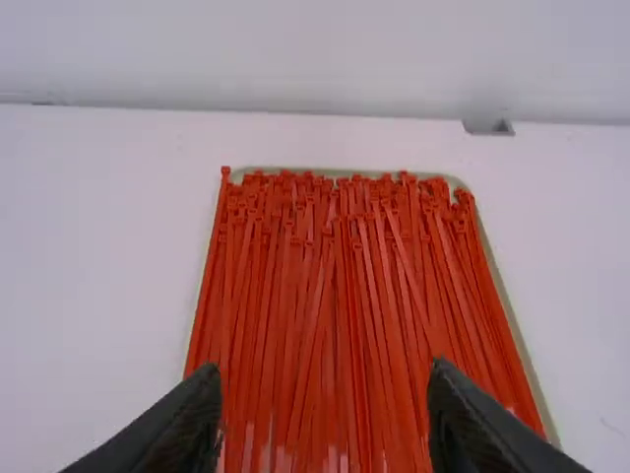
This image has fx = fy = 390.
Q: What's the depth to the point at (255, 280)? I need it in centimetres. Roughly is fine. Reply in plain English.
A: The camera is separated from the point at (255, 280) by 32 centimetres.
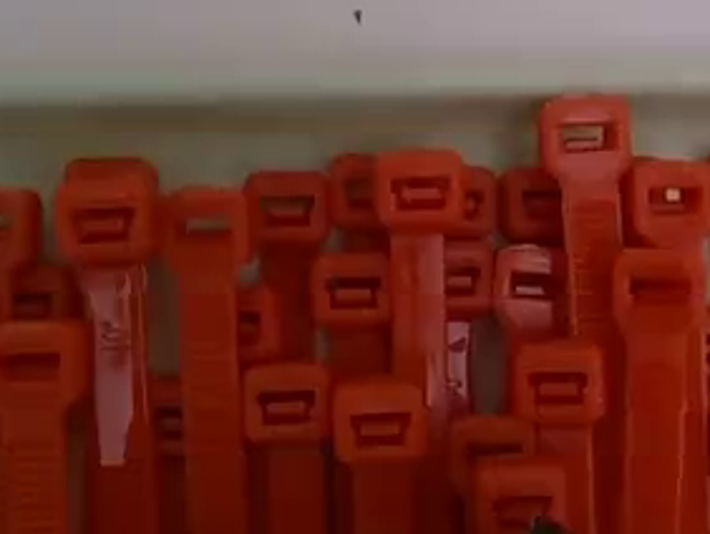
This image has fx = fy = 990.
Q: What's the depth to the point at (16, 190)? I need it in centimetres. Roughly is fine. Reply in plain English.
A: The camera is separated from the point at (16, 190) by 10 centimetres.
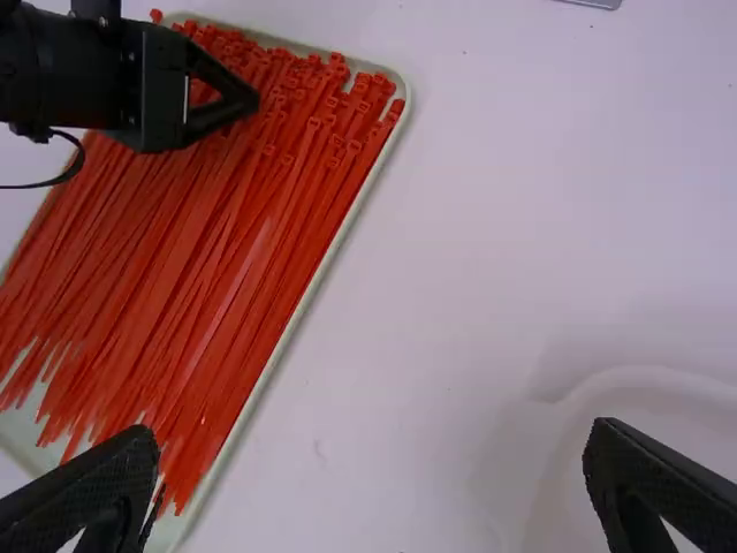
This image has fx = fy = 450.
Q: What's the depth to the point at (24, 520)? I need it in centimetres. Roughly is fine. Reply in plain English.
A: The camera is separated from the point at (24, 520) by 6 centimetres.
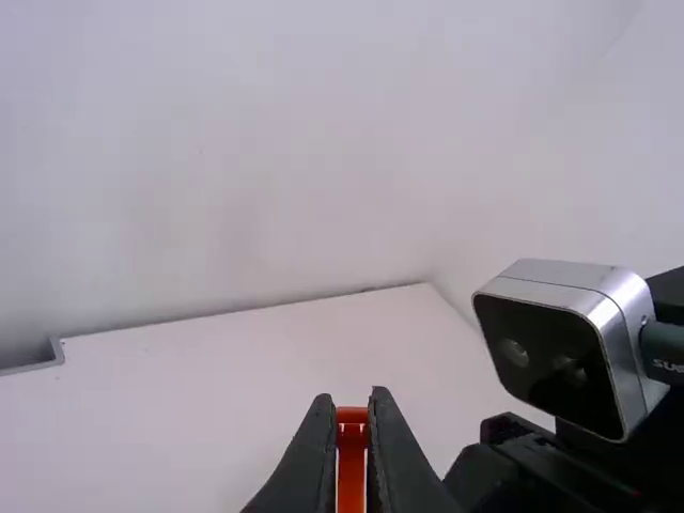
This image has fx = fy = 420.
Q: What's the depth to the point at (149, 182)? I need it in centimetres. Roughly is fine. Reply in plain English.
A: The camera is separated from the point at (149, 182) by 40 centimetres.
